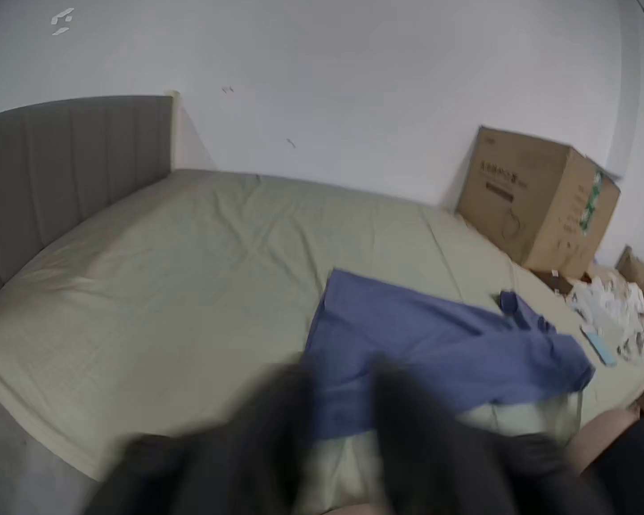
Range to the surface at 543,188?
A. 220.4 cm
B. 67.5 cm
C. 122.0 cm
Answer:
B
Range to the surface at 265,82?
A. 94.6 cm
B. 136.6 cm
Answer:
A
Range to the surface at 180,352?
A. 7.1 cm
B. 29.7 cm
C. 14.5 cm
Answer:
B
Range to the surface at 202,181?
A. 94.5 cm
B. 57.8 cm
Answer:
A
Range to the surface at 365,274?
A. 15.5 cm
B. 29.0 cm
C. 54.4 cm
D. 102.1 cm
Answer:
C
